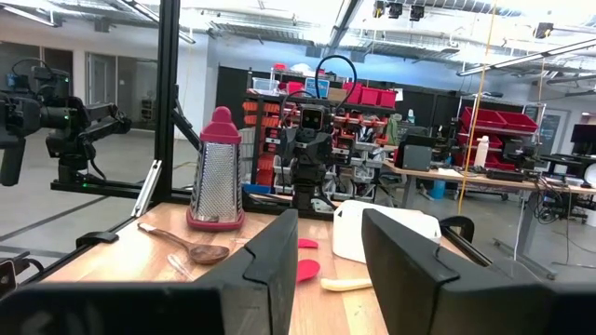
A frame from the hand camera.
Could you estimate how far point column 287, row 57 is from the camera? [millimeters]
Depth: 5327 mm.
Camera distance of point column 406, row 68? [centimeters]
Depth: 507.0 cm.
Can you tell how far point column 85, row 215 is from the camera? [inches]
109.9 in or so.
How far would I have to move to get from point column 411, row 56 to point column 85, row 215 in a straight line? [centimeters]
They're about 492.9 cm apart.
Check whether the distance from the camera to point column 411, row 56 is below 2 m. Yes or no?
No.
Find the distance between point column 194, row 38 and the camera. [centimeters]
526.5 cm or so.
